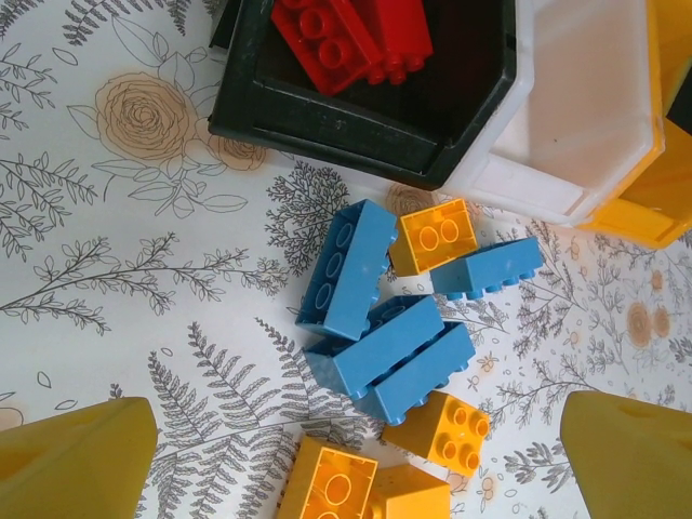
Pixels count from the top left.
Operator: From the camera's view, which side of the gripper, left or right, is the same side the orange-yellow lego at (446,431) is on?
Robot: right
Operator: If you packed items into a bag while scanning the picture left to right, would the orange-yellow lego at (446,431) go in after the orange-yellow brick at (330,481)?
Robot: yes
